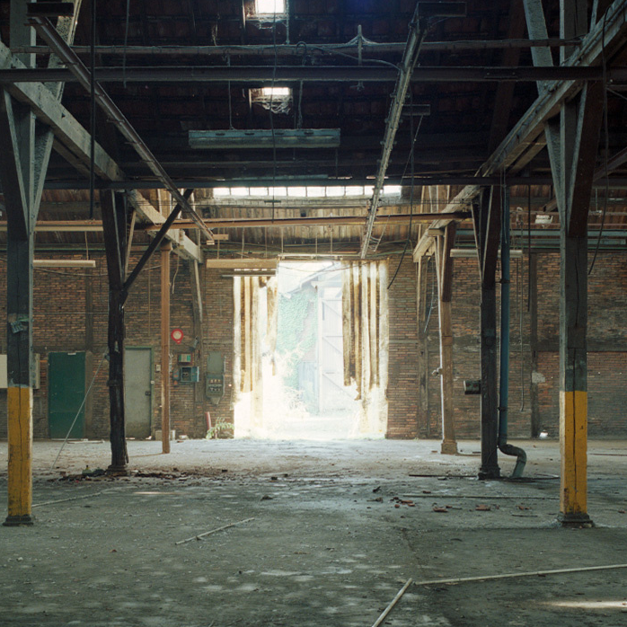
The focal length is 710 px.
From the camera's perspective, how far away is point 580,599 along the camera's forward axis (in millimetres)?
4765

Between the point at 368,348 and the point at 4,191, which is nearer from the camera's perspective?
the point at 4,191

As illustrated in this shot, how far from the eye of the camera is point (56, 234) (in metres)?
18.9

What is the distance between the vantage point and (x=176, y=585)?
517 cm

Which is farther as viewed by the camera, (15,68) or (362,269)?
(362,269)

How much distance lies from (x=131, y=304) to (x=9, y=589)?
46.7ft

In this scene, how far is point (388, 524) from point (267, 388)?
12.1 m

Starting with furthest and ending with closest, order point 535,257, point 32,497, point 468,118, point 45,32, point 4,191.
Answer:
point 535,257, point 468,118, point 32,497, point 4,191, point 45,32

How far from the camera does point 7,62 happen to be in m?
6.85

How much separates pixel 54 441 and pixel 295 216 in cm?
831

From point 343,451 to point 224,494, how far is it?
6.39m

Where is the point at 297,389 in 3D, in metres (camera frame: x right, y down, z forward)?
(-0.88, 4.28, 40.53)

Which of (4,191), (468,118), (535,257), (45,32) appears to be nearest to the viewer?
(45,32)

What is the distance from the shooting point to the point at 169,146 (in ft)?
36.2

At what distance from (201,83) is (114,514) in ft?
20.0

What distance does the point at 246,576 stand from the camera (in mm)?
5399

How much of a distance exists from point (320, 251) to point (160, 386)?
5.54 metres

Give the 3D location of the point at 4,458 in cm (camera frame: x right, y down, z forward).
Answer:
(-608, 284, 1416)

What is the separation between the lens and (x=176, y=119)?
11004 mm

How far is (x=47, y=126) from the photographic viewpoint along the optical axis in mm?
7976

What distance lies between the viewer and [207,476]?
37.2 ft

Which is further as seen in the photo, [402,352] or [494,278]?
[402,352]

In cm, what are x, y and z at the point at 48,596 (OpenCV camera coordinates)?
(-181, 192, 493)
